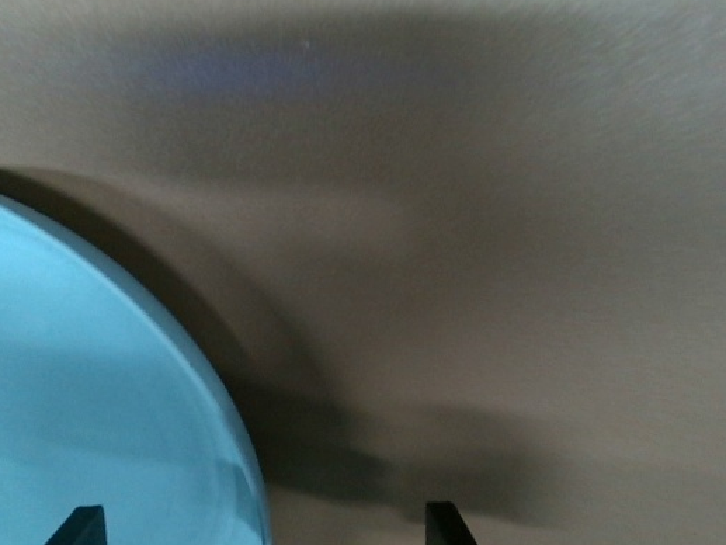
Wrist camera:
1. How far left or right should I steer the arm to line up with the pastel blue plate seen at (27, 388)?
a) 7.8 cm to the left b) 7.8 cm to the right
a
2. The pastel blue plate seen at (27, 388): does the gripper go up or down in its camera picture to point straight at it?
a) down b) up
b
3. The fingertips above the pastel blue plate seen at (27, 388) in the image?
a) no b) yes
a
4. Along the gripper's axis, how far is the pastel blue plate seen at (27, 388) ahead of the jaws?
1.4 cm
